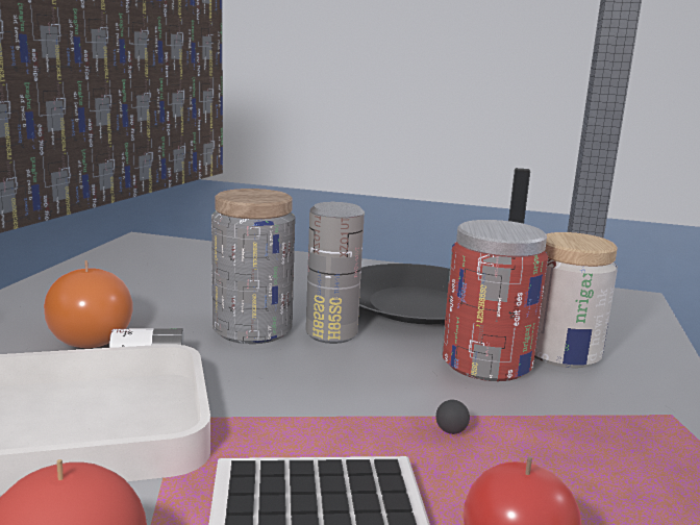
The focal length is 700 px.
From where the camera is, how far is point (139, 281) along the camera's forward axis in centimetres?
84.4

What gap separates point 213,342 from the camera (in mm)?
684

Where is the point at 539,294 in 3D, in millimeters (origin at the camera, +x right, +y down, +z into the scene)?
(167, 28, 618)

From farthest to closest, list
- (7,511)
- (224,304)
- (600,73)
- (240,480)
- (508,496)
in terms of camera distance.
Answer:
1. (600,73)
2. (224,304)
3. (240,480)
4. (508,496)
5. (7,511)

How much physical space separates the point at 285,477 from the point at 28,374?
25.8cm

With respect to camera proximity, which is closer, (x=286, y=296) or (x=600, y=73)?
(x=286, y=296)

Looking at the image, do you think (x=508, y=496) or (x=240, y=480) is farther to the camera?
(x=240, y=480)

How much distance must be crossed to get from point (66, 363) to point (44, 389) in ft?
0.086

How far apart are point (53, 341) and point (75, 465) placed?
345 millimetres

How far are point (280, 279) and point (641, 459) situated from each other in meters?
0.346

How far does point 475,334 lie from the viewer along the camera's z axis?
0.619m

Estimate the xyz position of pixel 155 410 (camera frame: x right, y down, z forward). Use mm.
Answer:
(-152, 116, 545)

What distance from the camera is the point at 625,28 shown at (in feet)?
5.621

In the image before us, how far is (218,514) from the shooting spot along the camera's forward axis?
16.23 inches

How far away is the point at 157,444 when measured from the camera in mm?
459

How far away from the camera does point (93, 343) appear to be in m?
0.635

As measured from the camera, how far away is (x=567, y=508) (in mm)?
375
